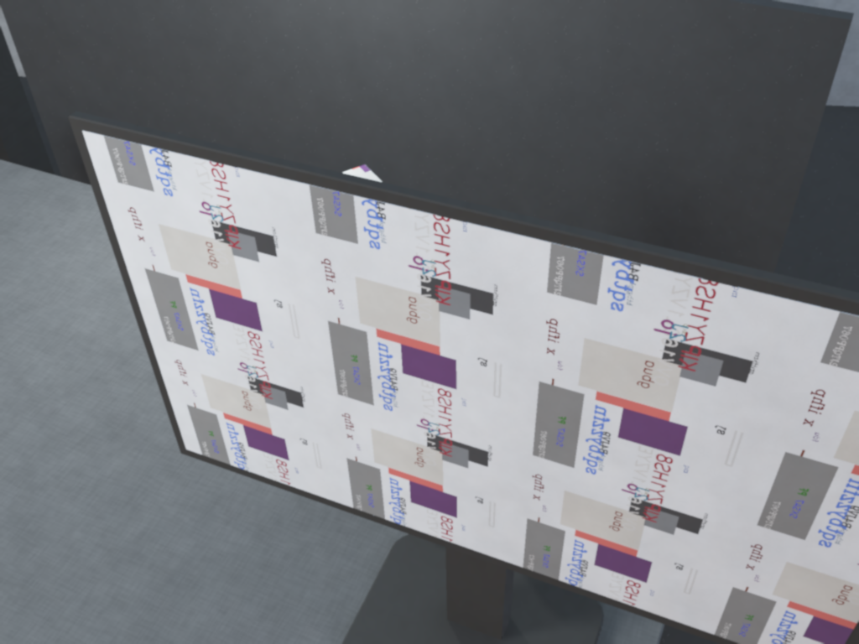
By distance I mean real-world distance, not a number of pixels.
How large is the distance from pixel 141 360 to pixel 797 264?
6.943 feet

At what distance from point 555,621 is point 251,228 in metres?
0.50

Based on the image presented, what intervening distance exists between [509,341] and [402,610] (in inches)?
16.24

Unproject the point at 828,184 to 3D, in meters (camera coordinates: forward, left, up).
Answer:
(2.974, -1.283, 0.441)

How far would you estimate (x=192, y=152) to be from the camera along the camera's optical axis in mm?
583

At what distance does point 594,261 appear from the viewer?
0.51m

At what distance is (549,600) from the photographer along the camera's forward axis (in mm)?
891

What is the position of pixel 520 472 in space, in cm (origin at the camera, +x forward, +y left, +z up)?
(66.5, -6.5, -10.8)

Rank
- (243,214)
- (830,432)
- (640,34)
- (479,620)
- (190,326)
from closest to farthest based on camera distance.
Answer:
(830,432), (243,214), (190,326), (479,620), (640,34)

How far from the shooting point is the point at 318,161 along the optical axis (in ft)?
5.46

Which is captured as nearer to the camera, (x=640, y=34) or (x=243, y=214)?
(x=243, y=214)

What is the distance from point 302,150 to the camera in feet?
5.46

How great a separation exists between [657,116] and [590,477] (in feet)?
2.71

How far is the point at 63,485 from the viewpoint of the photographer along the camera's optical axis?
1.02m

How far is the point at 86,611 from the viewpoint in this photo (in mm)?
905

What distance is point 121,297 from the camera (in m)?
1.24

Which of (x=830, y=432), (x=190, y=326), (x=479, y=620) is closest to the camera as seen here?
(x=830, y=432)

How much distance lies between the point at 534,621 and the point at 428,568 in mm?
117

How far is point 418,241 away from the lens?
21.84 inches

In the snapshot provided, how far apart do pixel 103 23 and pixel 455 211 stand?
4.504 feet

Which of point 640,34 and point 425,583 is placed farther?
point 640,34

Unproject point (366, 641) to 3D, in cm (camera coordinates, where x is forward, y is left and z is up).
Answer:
(86.5, 5.9, -29.9)

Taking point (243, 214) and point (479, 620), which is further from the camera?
point (479, 620)
